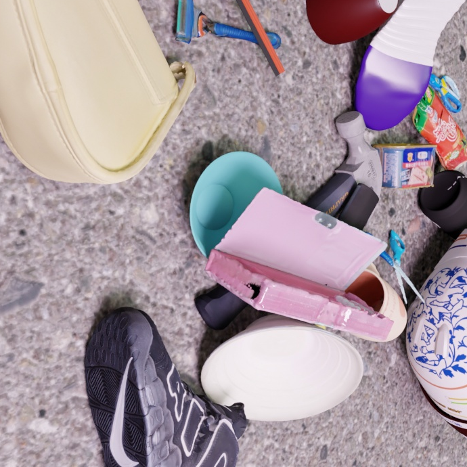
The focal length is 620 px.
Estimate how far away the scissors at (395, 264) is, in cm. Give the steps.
Edges: (397, 233), (422, 302)
Physical size parallel to the image plane ≈ 9.9 cm
Apparent size = √((422 − 397)² + (302 − 233)²) = 73 px
Depth = focal length × physical size / apparent size = 620 × 9.9 / 73 = 84.1 cm
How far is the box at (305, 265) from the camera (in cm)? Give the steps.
Edges: (216, 245), (403, 327)
Physical size parallel to the image plane ≈ 21.8 cm
Apparent size = √((403 − 216)² + (327 − 245)²) = 204 px
Depth = focal length × physical size / apparent size = 620 × 21.8 / 204 = 66.3 cm
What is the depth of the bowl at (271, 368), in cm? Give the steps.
Edges: (201, 370), (363, 370)
Physical size parallel to the image plane ≈ 18.2 cm
Apparent size = 363 − 201 = 162 px
Depth = focal length × physical size / apparent size = 620 × 18.2 / 162 = 69.7 cm
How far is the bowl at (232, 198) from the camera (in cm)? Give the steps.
Edges: (192, 236), (272, 168)
Physical size parallel to the image plane ≈ 11.1 cm
Apparent size = √((272 − 192)² + (236 − 168)²) = 105 px
Depth = focal length × physical size / apparent size = 620 × 11.1 / 105 = 65.5 cm
